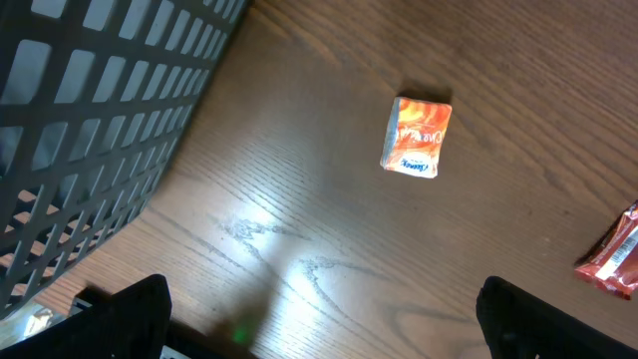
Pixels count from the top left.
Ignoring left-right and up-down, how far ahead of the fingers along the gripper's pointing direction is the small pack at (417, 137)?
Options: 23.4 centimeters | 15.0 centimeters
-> 23.4 centimeters
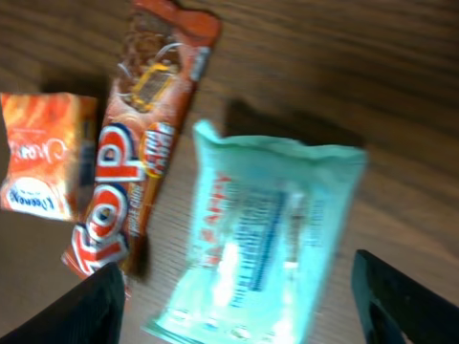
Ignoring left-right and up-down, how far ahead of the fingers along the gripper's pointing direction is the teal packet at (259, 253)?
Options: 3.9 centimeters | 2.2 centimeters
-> 3.9 centimeters
